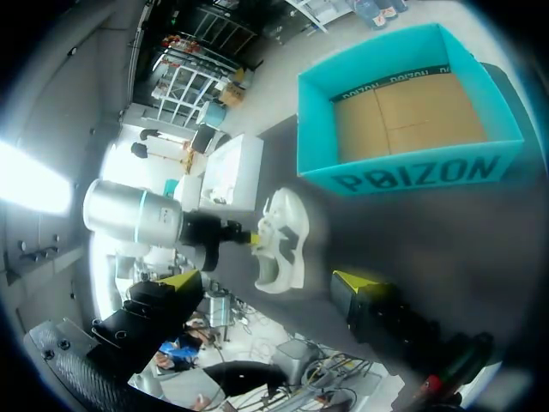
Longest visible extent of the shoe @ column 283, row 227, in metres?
I'd say 0.278 metres.
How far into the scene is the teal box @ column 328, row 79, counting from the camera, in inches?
Approximately 14.1 inches.
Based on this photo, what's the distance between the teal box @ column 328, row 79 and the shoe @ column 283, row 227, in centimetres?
approx 40.4 centimetres
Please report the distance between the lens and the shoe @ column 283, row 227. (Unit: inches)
Somewhere near 17.9 inches.
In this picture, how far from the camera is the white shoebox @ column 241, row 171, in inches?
The camera is 25.2 inches from the white shoebox @ column 241, row 171.
